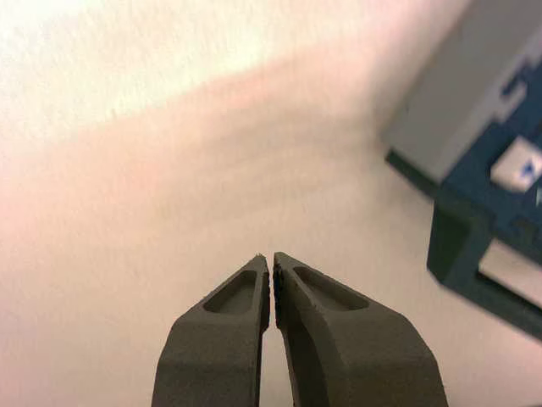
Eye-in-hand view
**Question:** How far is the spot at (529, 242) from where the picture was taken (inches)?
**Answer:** 8.3 in

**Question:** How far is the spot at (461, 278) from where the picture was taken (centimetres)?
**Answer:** 21.9 cm

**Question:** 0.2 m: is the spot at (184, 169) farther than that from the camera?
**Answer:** yes

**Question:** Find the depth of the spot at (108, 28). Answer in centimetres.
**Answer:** 23.6 cm

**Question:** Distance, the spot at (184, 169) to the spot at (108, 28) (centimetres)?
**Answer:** 10.7 cm

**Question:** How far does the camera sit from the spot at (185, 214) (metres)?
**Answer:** 0.288 m

